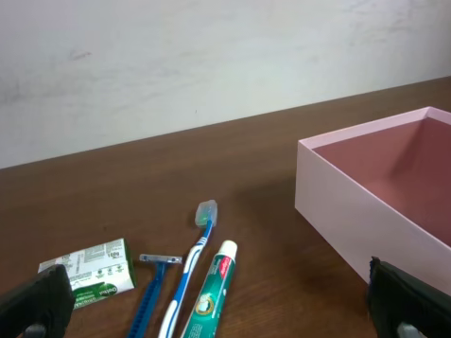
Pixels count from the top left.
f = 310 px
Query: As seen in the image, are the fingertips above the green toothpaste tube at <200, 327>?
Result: Yes.
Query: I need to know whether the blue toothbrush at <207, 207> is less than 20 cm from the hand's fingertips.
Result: No
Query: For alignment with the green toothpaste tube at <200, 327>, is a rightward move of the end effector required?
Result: No
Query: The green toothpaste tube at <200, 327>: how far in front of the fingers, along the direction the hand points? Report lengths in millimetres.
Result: Estimated 94 mm.
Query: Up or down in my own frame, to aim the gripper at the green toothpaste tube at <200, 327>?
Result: It's down in the gripper's frame.
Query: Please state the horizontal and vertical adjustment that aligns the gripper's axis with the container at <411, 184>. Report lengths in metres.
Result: To center the container at <411, 184> on the tool axis, the gripper moves 0.248 m right and 0.118 m down.
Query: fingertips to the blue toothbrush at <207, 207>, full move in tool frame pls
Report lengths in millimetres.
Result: It's 17 mm left, 135 mm down and 250 mm forward.
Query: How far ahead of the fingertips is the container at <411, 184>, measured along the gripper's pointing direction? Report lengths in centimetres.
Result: That'd be 28.0 cm.
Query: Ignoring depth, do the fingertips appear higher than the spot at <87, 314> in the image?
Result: Yes.
